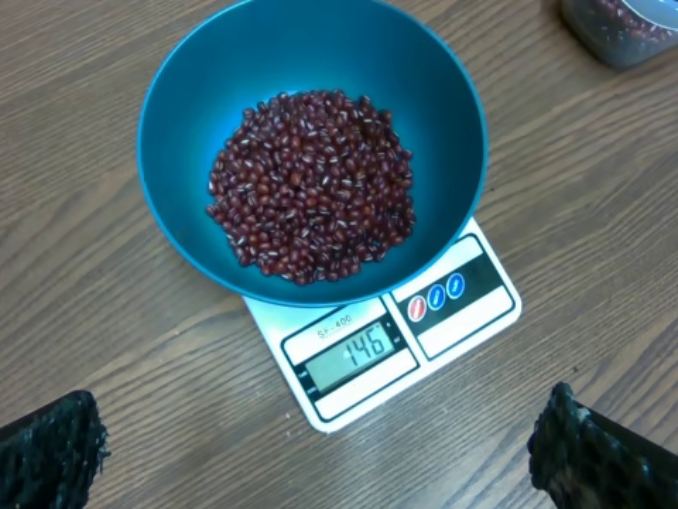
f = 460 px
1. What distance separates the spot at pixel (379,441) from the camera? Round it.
~28 cm
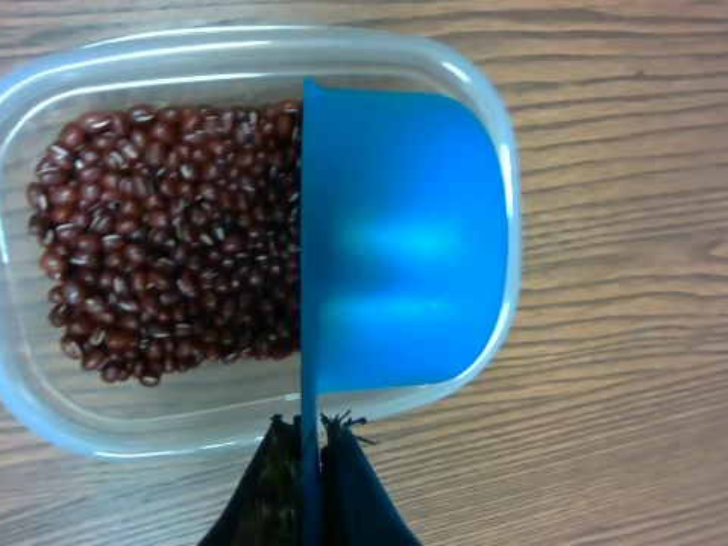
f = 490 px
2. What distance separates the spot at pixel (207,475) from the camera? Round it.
~22 cm
